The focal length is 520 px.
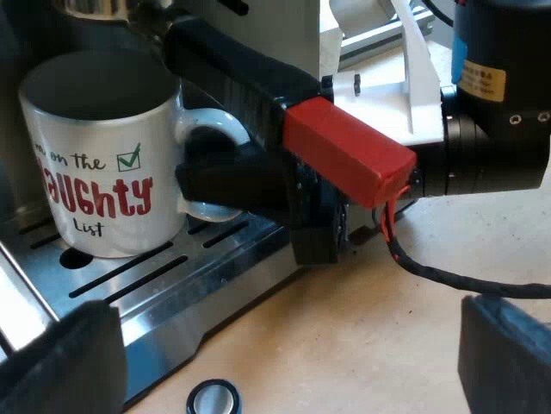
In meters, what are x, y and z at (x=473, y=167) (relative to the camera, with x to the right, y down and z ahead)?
(0.098, -0.027, 0.269)

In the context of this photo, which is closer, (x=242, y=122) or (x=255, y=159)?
(x=242, y=122)

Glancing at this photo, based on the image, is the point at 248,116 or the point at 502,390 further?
the point at 248,116

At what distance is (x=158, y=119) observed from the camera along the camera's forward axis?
263 millimetres

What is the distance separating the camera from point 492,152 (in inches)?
10.36

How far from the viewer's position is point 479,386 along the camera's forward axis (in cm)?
11.4

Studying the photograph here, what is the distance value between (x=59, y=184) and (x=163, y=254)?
2.87 inches

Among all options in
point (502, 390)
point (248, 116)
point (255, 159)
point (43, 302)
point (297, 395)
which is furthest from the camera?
point (297, 395)

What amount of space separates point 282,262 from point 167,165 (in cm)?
10.5

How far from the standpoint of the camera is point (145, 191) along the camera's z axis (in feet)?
0.931

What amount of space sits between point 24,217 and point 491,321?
0.300 meters

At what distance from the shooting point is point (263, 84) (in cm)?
19.3

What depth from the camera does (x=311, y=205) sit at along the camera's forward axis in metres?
0.236

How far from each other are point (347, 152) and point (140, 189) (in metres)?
0.146

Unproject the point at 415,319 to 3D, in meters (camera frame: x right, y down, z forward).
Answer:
(0.093, 0.070, 0.367)

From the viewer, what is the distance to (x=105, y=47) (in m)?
0.304

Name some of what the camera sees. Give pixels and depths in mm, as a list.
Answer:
- white mug [99,164]: 261 mm
- wooden table [362,336]: 353 mm

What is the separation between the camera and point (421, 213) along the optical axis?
452 millimetres
